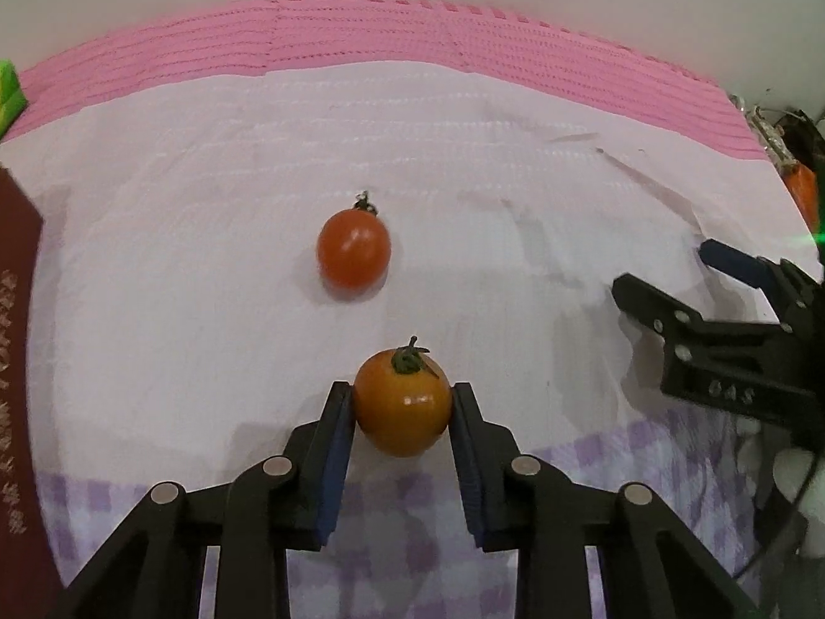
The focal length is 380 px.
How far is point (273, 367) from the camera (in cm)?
13.9
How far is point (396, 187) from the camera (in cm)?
18.4
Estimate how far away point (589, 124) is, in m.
0.243
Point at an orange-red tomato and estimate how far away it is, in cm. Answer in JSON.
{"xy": [403, 399], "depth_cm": 10.1}
